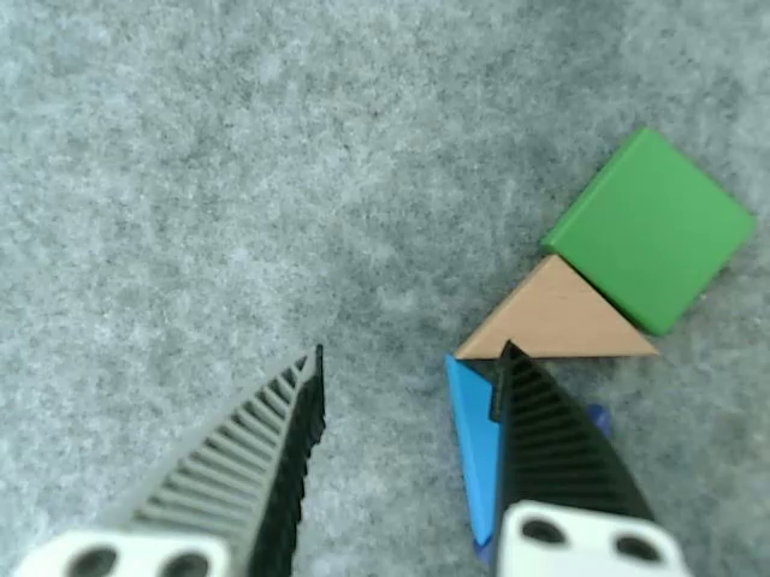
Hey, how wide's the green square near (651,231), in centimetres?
roughly 3.6 centimetres
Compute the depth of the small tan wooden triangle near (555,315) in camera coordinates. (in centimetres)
roughly 12.8 centimetres
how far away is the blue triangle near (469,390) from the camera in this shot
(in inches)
roughly 5.2 inches
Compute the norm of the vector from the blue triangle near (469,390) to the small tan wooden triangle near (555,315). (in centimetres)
roughly 2.7 centimetres
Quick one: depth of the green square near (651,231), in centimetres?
roughly 12.7 centimetres
